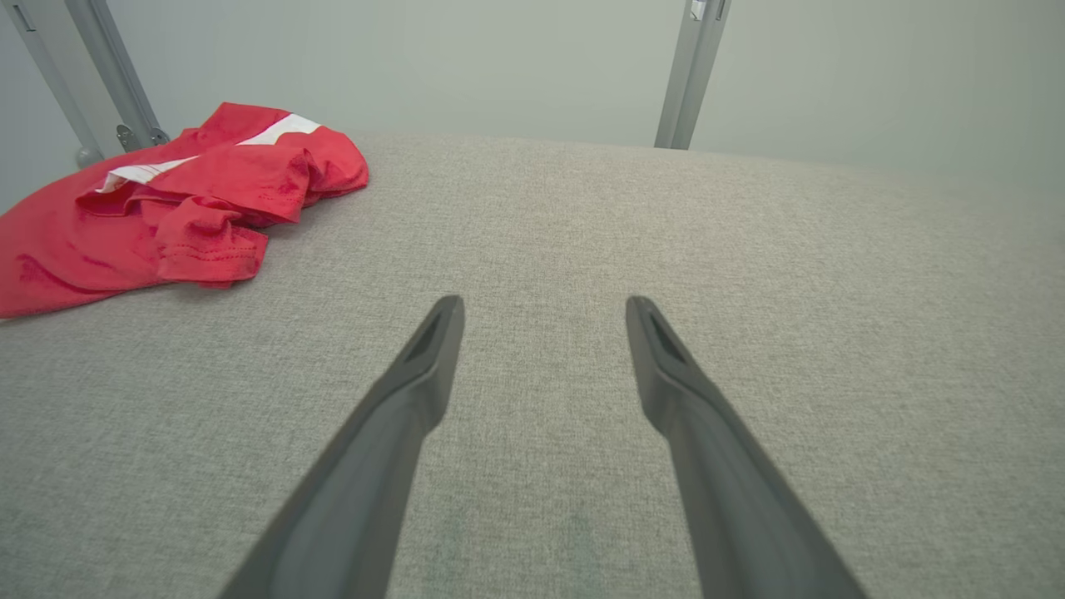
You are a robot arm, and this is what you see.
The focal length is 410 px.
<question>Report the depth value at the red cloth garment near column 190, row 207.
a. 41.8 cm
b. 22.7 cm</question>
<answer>b</answer>
